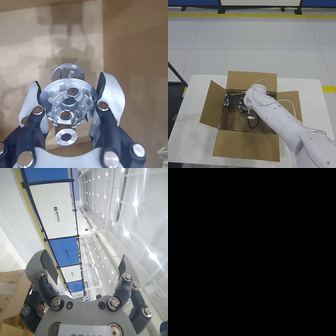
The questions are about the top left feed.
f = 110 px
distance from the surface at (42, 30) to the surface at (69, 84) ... 0.11 m.
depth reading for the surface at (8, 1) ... 0.11 m.
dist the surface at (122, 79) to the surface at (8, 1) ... 0.17 m.
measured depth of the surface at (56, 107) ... 0.11 m.
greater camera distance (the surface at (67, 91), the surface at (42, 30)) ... The surface at (42, 30).
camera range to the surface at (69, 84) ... 0.11 m.
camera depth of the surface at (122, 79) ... 0.16 m.
